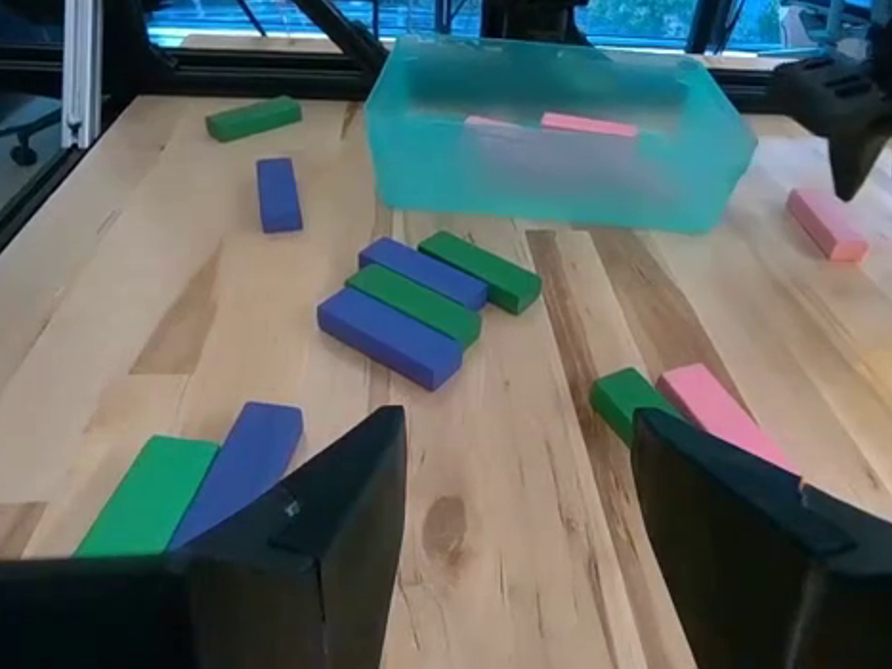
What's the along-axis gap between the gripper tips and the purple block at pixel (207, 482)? 4.0 in
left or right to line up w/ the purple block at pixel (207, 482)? left
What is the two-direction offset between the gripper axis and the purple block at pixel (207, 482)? left by 4.4 in, down by 3.3 in
